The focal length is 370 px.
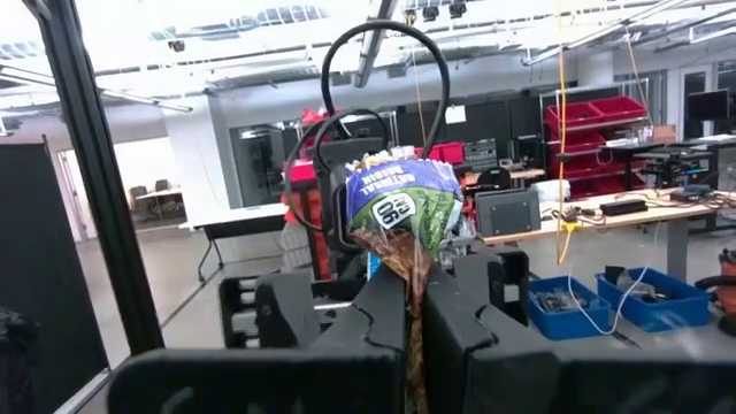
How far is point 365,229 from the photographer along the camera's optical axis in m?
0.098

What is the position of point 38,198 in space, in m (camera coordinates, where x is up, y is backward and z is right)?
(0.069, -2.396, -2.162)

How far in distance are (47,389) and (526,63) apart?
5830 millimetres

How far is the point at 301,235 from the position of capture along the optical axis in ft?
9.099

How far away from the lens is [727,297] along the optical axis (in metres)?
2.204

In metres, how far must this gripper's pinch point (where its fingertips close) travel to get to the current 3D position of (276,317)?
0.110

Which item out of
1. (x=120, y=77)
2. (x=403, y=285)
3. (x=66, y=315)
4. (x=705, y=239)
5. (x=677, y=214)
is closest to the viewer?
(x=403, y=285)

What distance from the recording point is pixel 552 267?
3.263 m

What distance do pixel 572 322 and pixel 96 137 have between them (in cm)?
262.2

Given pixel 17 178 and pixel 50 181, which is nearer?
pixel 17 178

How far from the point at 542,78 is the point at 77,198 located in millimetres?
5934

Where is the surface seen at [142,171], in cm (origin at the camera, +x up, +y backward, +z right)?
(51.7, -515.0, -318.1)

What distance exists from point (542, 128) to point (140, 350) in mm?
5112

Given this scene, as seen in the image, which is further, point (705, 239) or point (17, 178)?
point (705, 239)

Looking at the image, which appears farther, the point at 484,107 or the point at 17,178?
the point at 484,107

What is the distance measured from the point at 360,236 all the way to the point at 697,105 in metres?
5.122

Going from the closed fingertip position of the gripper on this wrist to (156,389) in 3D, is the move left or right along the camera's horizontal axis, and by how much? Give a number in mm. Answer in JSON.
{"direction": "left", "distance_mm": 31}

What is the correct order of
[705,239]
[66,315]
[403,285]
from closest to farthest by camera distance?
[403,285] → [66,315] → [705,239]

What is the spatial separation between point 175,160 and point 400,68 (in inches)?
131.72

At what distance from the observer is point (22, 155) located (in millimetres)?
2323

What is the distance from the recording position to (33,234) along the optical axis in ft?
7.605

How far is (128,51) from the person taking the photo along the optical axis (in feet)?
13.410

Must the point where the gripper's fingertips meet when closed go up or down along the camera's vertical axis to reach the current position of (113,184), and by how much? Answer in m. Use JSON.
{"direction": "up", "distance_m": 0.053}

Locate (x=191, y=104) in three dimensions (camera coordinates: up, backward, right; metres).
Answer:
(1.426, -5.017, -2.420)

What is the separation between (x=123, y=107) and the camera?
199.91 inches

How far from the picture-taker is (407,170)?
0.333 feet

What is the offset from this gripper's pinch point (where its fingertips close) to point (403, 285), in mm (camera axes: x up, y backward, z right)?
(1, 24, -3)
